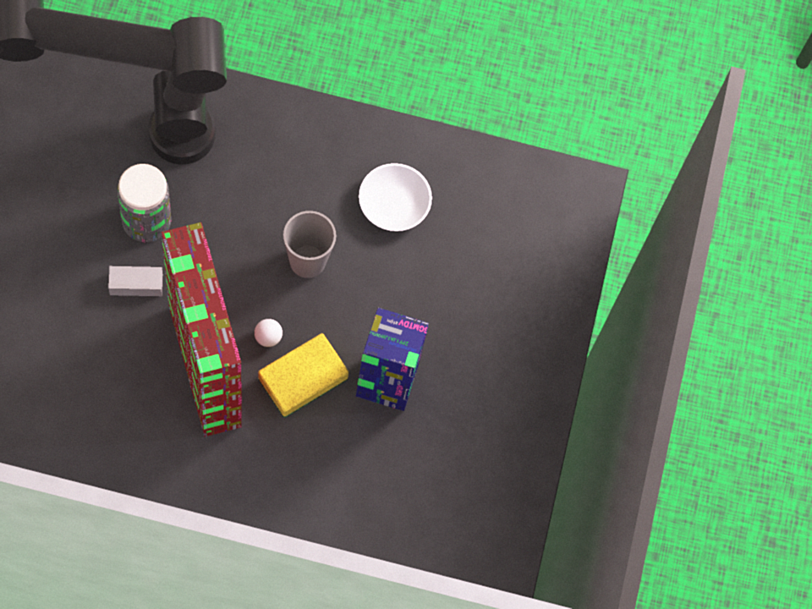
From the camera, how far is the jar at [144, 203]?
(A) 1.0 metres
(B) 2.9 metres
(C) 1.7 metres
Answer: B
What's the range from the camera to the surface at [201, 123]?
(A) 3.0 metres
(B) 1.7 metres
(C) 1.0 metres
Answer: A
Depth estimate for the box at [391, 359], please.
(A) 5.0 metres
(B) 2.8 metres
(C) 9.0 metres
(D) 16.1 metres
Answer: B
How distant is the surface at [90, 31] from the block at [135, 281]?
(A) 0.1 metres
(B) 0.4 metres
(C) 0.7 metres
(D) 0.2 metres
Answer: B
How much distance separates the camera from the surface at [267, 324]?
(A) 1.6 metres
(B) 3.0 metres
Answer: B
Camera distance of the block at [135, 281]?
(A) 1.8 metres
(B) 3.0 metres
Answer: B
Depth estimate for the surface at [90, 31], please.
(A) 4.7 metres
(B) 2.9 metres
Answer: B
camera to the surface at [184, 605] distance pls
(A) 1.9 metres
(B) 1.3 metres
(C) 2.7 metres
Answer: C
